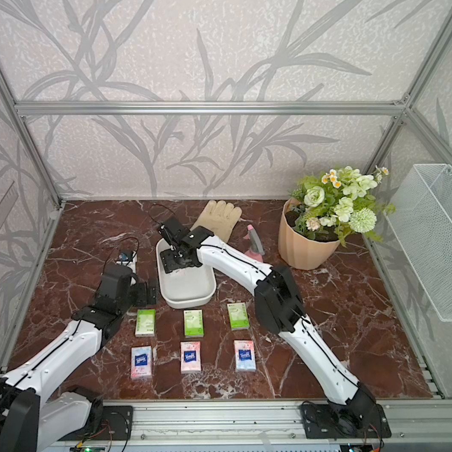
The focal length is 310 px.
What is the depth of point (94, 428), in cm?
66.6
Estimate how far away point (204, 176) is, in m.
1.196
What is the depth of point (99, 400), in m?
0.681
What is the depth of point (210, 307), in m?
0.945
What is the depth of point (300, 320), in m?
0.661
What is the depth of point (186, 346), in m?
0.846
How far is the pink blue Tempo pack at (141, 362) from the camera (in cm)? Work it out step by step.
Actual size ≈ 7.9 cm
Edges: (141, 346), (141, 378)
Apparent size = 378 - 346 = 32 px
Distance = focal length * actual size / apparent size = 310 * 7.9 / 32 = 76.5 cm
